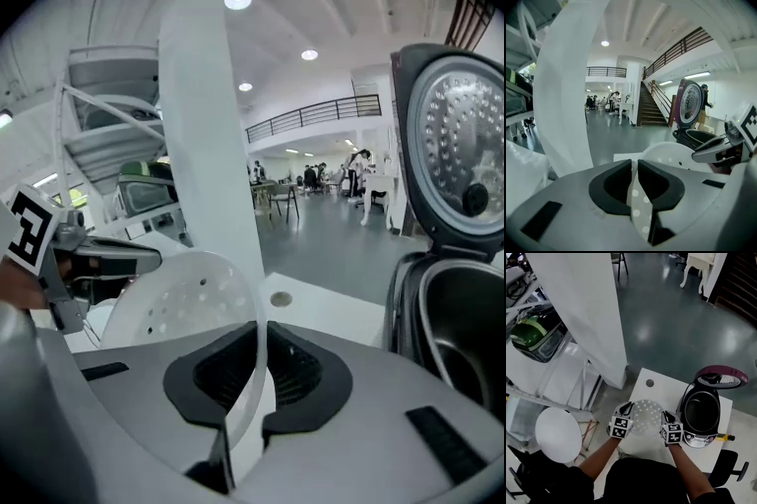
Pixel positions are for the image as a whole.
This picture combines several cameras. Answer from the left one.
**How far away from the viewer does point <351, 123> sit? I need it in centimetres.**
315.9 cm

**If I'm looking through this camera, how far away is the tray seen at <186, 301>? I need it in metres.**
0.169 m

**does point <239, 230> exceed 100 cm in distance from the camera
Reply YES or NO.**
NO

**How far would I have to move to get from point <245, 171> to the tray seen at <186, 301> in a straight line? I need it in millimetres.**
586 mm

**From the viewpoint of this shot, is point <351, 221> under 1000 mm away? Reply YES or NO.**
NO

